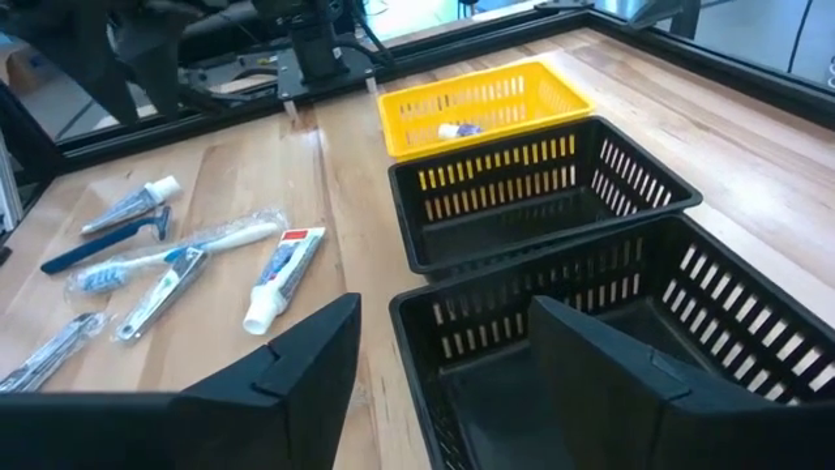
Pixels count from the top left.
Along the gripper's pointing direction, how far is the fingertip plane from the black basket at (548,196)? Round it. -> 21 centimetres
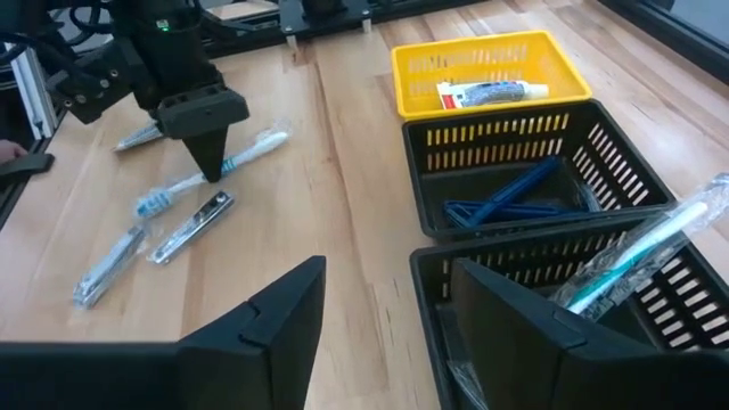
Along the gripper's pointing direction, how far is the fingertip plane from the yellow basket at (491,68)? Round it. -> 31 centimetres
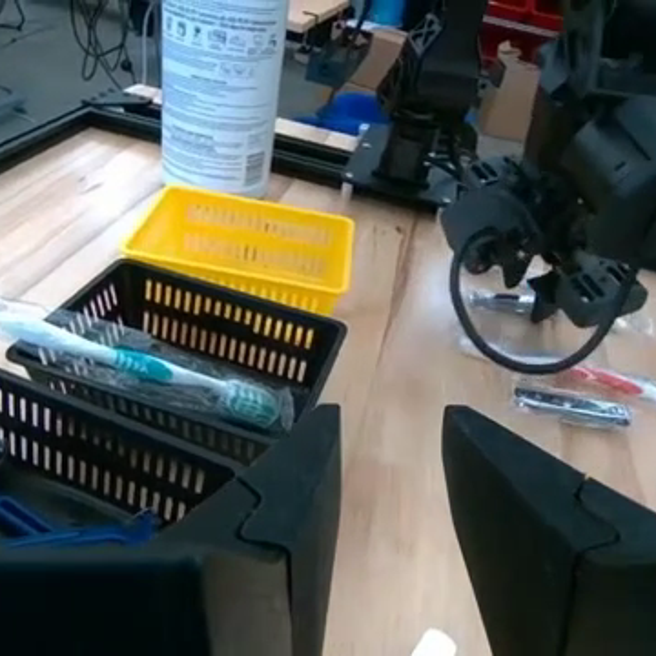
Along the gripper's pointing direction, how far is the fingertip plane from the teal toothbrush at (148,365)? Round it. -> 20 centimetres
